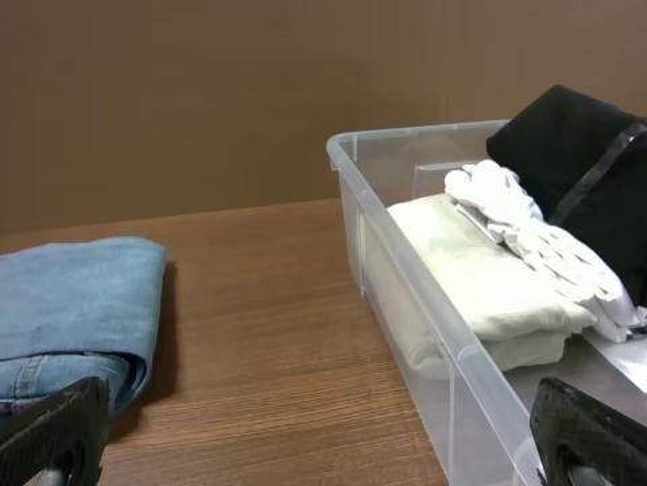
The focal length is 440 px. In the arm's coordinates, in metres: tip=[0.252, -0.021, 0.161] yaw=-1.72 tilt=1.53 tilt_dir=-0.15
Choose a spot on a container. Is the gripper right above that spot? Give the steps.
Container: at (394, 164)
Where the gripper would land: below the picture
Gap right in the picture ~ 0.067 m
Gap up in the picture ~ 0.362 m
Picture right, in the arm's axes = (cos(yaw), sin(yaw)) = (cos(-1.72), sin(-1.72)) = (-0.149, -0.989)
Picture up, in the arm's axes = (-sin(yaw), cos(yaw)) = (0.989, -0.149)
Move = gap right * picture right + gap up * picture up = 0.067 * (-0.149, -0.989) + 0.362 * (0.989, -0.149) = (0.348, -0.120) m
Goal = tip + move = (0.252, -0.021) + (0.348, -0.120) = (0.600, -0.141) m
Distance to move = sqrt(0.348**2 + (-0.120)**2) = 0.368 m
Lined up (within 0.02 m)? 0.368 >= 0.02, so no
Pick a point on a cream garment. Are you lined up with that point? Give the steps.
Cream garment: at (522, 319)
Where the gripper would land: below the picture
Gap right in the picture ~ 0.126 m
Gap up in the picture ~ 0.163 m
Picture right, in the arm's axes = (cos(yaw), sin(yaw)) = (cos(-1.72), sin(-1.72)) = (-0.149, -0.989)
Picture up, in the arm's axes = (-sin(yaw), cos(yaw)) = (0.989, -0.149)
Move = gap right * picture right + gap up * picture up = 0.126 * (-0.149, -0.989) + 0.163 * (0.989, -0.149) = (0.142, -0.149) m
Goal = tip + move = (0.252, -0.021) + (0.142, -0.149) = (0.394, -0.170) m
Distance to move = sqrt(0.142**2 + (-0.149)**2) = 0.206 m
Lined up (within 0.02 m)? 0.206 >= 0.02, so no
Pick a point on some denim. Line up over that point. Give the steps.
Denim: at (51, 323)
Where the gripper would land: below the picture
Gap right in the picture ~ -0.213 m
Gap up in the picture ~ 0.194 m
Picture right, in the arm's axes = (cos(yaw), sin(yaw)) = (cos(-1.72), sin(-1.72)) = (-0.149, -0.989)
Picture up, in the arm's axes = (-sin(yaw), cos(yaw)) = (0.989, -0.149)
Move = gap right * picture right + gap up * picture up = -0.213 * (-0.149, -0.989) + 0.194 * (0.989, -0.149) = (0.224, 0.182) m
Goal = tip + move = (0.252, -0.021) + (0.224, 0.182) = (0.476, 0.161) m
Distance to move = sqrt(0.224**2 + 0.182**2) = 0.289 m
Lined up before the move (within 0.02 m)? 0.289 >= 0.02, so no
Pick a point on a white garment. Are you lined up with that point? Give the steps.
White garment: at (495, 203)
Where the gripper would land: below the picture
Gap right in the picture ~ 0.146 m
Gap up in the picture ~ 0.286 m
Picture right, in the arm's axes = (cos(yaw), sin(yaw)) = (cos(-1.72), sin(-1.72)) = (-0.149, -0.989)
Picture up, in the arm's axes = (-sin(yaw), cos(yaw)) = (0.989, -0.149)
Move = gap right * picture right + gap up * picture up = 0.146 * (-0.149, -0.989) + 0.286 * (0.989, -0.149) = (0.261, -0.187) m
Goal = tip + move = (0.252, -0.021) + (0.261, -0.187) = (0.513, -0.208) m
Distance to move = sqrt(0.261**2 + (-0.187)**2) = 0.321 m
Lined up (within 0.02 m)? 0.321 >= 0.02, so no
